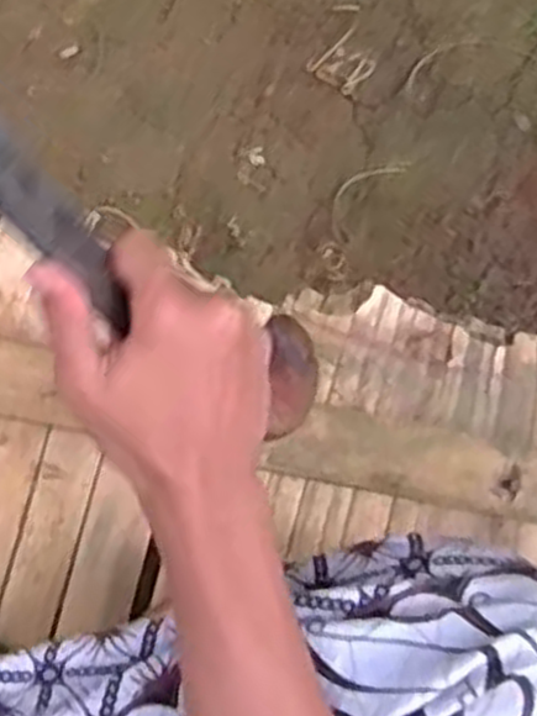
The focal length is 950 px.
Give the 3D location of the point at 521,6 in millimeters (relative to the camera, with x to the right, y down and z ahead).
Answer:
(305, -430, 1164)

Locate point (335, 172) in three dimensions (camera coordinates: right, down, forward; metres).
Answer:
(0.076, -0.219, 1.108)

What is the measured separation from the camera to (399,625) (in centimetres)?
41.8

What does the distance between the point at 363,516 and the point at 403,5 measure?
0.784m

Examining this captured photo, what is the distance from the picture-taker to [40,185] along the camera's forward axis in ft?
1.183

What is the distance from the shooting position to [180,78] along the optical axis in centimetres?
109.7

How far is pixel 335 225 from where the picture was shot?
43.16 inches

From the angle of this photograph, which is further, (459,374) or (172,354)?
(459,374)

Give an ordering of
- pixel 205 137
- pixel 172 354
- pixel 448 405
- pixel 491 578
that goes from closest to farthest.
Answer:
pixel 172 354, pixel 491 578, pixel 448 405, pixel 205 137

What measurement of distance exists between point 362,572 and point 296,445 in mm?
113

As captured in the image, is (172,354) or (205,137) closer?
(172,354)

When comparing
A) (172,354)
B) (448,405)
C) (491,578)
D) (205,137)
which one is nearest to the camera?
(172,354)

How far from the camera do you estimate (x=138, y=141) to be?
107.3 centimetres

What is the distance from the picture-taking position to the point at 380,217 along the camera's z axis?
43.41 inches

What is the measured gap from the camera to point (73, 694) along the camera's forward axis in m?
0.435

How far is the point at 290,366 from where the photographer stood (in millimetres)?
495

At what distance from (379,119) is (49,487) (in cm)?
72.3

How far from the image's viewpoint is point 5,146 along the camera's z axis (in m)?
0.343

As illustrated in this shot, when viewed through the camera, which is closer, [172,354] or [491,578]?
[172,354]

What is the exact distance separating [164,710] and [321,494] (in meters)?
0.185

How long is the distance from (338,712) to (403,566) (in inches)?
2.81

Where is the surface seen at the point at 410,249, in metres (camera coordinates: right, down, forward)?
(0.157, -0.125, 1.096)

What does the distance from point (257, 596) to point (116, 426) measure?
3.44 inches
